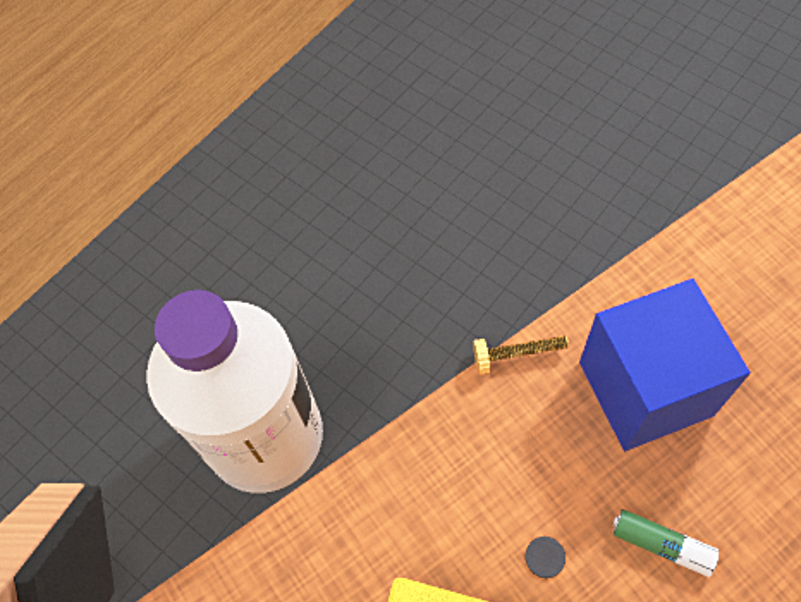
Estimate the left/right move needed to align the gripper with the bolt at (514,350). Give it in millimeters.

Should be 37 mm to the right.

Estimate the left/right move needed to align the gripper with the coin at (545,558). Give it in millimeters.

Should be 49 mm to the right.

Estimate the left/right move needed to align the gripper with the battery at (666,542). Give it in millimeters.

Should be 107 mm to the right.

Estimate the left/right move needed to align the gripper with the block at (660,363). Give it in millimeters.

Should be 102 mm to the right.

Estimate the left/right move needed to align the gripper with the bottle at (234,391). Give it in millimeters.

Should be 89 mm to the left.

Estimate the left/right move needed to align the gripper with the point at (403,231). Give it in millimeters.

Should be 28 mm to the left.

